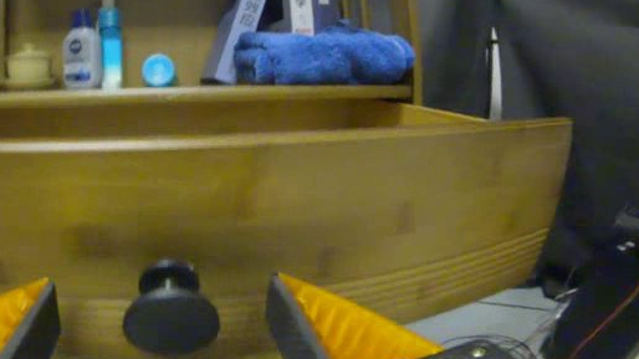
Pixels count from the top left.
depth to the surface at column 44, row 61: 47.1 centimetres
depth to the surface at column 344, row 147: 17.1 centimetres
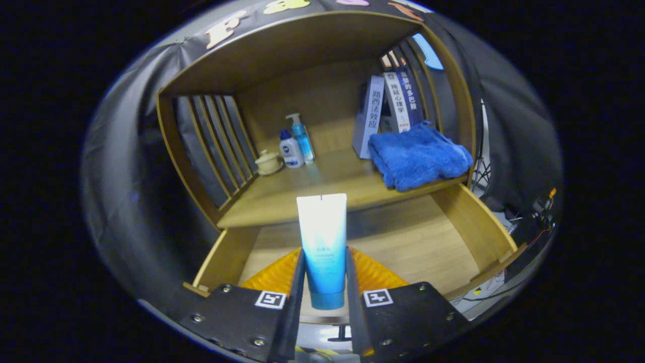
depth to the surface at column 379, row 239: 31.6 centimetres
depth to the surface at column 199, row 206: 26.3 centimetres
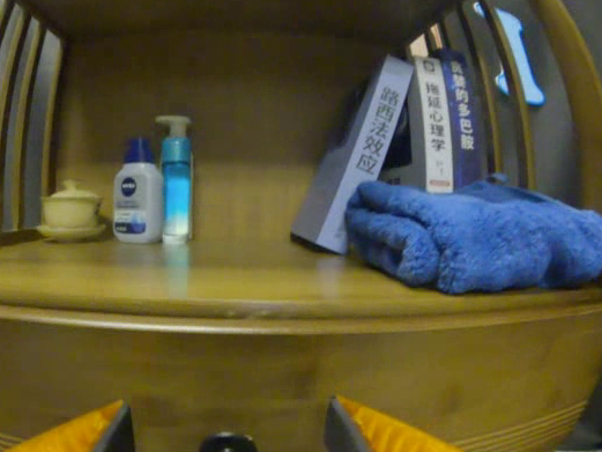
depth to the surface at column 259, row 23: 48.8 centimetres
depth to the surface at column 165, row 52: 48.4 centimetres
